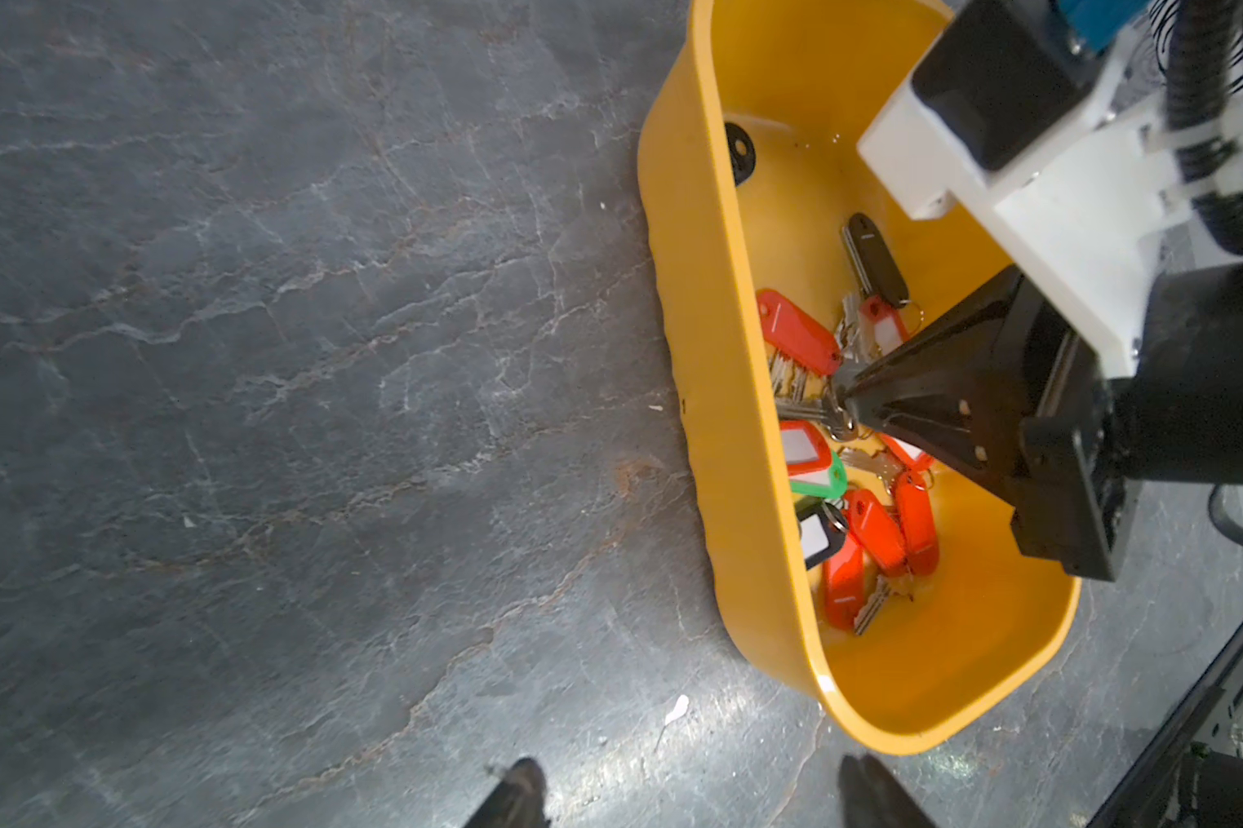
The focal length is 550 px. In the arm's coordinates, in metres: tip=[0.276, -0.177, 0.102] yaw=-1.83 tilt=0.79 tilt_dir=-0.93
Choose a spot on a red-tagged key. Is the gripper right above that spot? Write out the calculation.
Red-tagged key: pixel (875, 528)
Spot straight below the gripper: (534, 671)
Offset right in the picture ≈ 0.150 m
Offset up in the picture ≈ 0.044 m
Picture right, in the arm's axes = (cos(yaw), sin(yaw)) = (cos(-1.83), sin(-1.83)) = (-0.256, -0.967)
Picture up, in the arm's axes = (-sin(yaw), cos(yaw)) = (0.967, -0.256)
Move = offset right × picture right + offset up × picture up = 0.150 × (-0.256, -0.967) + 0.044 × (0.967, -0.256) = (0.004, -0.156) m
Goal = tip + move = (0.276, -0.177) + (0.004, -0.156) = (0.280, -0.333) m
Distance to move = √(0.004² + (-0.156)²) = 0.156 m
Lined up (within 0.02 m)? 0.156 ≥ 0.02, so no
